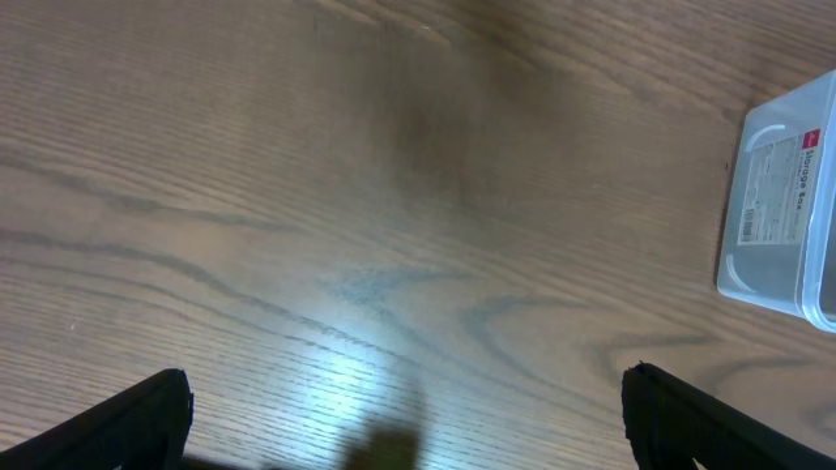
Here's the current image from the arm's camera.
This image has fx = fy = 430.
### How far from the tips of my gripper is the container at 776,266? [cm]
30.7

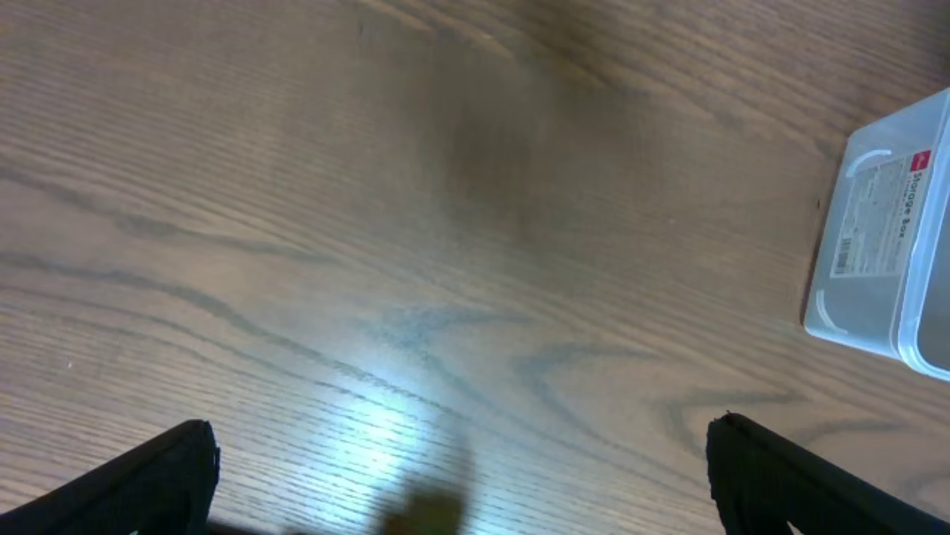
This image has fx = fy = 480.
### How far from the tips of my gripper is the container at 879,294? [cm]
30.7

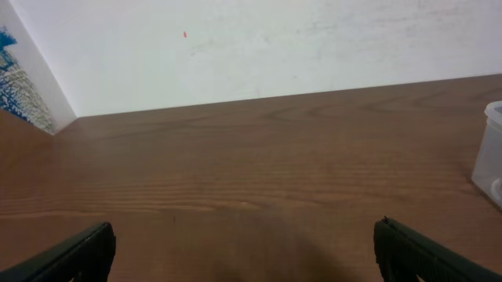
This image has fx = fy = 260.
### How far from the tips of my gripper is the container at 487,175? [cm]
32.3

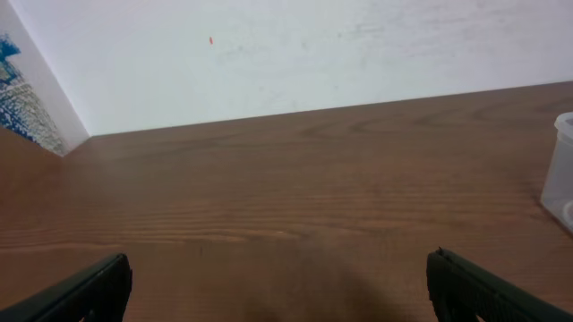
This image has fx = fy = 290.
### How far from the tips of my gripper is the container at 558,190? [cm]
32.0

